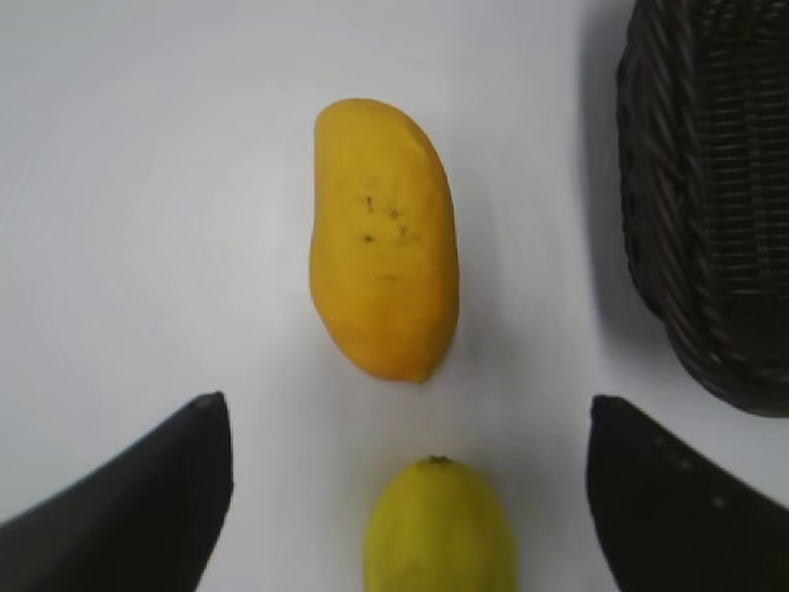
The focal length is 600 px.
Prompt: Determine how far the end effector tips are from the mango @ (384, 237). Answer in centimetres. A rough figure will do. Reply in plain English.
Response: Measured at the fingertips, my distance to the mango @ (384, 237) is 11 cm.

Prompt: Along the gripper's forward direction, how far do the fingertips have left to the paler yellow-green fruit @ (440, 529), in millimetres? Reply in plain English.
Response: To be level with the paler yellow-green fruit @ (440, 529), the gripper must still advance 67 mm.

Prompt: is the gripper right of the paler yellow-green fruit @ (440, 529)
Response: No.

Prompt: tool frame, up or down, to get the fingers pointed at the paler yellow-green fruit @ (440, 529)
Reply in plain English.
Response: For pointing at the paler yellow-green fruit @ (440, 529), the required vertical shift in the gripper frame is down.

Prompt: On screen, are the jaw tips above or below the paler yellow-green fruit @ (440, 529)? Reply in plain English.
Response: The jaw tips appear above the paler yellow-green fruit @ (440, 529) in the camera image.

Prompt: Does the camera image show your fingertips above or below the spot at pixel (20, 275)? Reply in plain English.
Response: In the camera image, the fingertips are below the spot at pixel (20, 275).

